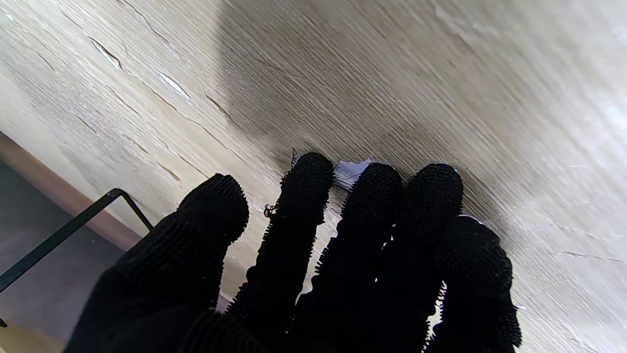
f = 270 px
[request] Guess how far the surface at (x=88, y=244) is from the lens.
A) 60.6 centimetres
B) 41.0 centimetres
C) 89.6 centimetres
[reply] B) 41.0 centimetres
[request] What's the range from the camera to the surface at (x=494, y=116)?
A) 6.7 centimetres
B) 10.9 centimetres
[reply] A) 6.7 centimetres
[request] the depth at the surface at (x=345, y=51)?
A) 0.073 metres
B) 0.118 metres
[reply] A) 0.073 metres
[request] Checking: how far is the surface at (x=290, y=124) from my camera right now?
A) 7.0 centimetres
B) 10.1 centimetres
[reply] B) 10.1 centimetres
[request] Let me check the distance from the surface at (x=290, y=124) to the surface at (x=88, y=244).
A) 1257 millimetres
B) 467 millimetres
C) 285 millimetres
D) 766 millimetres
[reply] B) 467 millimetres
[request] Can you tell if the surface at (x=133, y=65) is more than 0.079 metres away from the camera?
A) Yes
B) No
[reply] A) Yes
